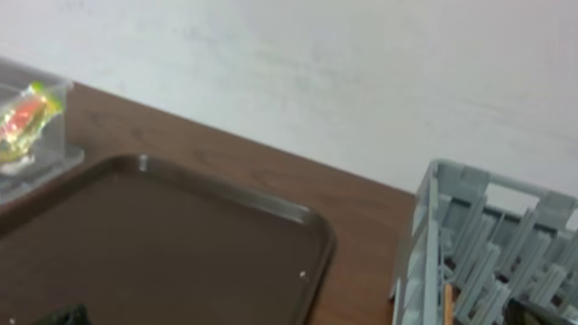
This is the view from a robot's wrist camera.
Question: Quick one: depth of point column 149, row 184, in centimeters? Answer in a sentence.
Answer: Point column 149, row 184 lies at roughly 50.3 centimeters from the camera.

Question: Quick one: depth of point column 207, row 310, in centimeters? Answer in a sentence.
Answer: Point column 207, row 310 lies at roughly 34.3 centimeters from the camera.

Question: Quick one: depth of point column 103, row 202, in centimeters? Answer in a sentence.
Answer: Point column 103, row 202 lies at roughly 45.3 centimeters from the camera.

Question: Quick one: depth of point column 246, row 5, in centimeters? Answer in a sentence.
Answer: Point column 246, row 5 lies at roughly 61.9 centimeters from the camera.

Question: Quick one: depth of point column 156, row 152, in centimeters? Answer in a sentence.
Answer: Point column 156, row 152 lies at roughly 58.5 centimeters from the camera.

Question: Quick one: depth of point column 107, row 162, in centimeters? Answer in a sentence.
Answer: Point column 107, row 162 lies at roughly 51.3 centimeters from the camera.

